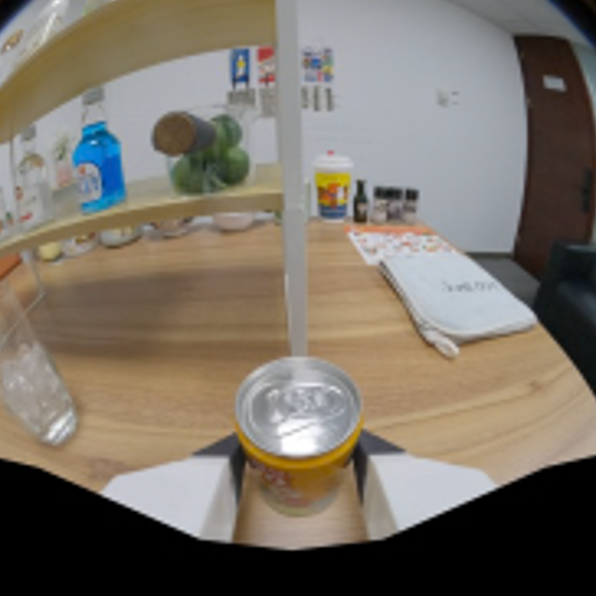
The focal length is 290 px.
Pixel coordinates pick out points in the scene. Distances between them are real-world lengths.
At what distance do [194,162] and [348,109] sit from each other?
1945mm

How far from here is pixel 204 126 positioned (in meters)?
0.106

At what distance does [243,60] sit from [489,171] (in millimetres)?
2132

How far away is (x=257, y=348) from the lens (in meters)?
0.278

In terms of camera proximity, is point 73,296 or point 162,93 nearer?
point 73,296

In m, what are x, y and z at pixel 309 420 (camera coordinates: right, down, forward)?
(0.005, 0.048, 0.106)

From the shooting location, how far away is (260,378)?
0.123 m

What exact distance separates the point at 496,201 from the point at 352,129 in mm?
1492

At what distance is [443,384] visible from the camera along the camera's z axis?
0.228 m

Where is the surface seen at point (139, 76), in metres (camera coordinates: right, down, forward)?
(-1.117, -1.569, 1.296)

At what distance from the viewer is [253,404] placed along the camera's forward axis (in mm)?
112

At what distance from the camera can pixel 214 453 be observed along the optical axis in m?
0.103

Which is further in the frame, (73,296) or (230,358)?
(73,296)

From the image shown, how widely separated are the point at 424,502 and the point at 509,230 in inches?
119.47

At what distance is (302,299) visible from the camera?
18.9 centimetres

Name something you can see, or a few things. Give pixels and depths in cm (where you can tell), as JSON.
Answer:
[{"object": "folded grey cloth", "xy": [453, 289], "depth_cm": 33.2}, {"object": "yellow drink can", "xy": [299, 447], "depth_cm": 9.6}, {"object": "clear glass", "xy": [27, 371]}, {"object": "wooden counter", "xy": [204, 319], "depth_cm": 32.2}, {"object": "blue bottle", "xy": [96, 162], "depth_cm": 14.1}, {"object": "white-lidded cup", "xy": [332, 185], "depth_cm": 56.0}]

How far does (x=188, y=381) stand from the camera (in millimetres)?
239

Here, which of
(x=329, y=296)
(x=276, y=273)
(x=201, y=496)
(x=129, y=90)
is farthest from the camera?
(x=129, y=90)
